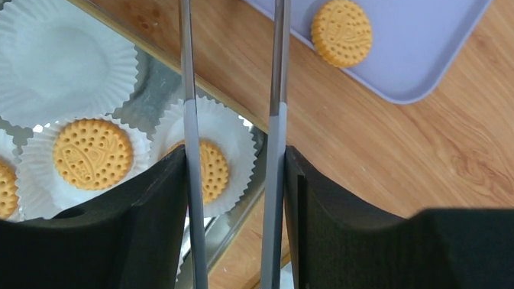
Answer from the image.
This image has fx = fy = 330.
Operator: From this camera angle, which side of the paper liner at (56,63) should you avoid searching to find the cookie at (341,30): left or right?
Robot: left
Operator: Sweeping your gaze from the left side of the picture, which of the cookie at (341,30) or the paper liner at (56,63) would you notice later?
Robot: the cookie
